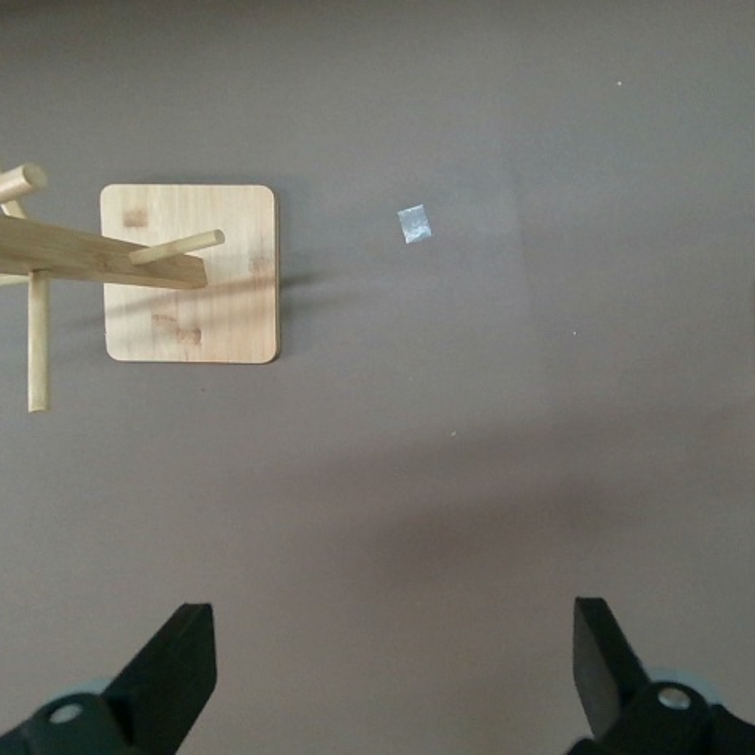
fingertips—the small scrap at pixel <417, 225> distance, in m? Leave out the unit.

0.436

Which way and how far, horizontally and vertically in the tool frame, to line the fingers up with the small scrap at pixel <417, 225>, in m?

0.007 left, 0.171 up

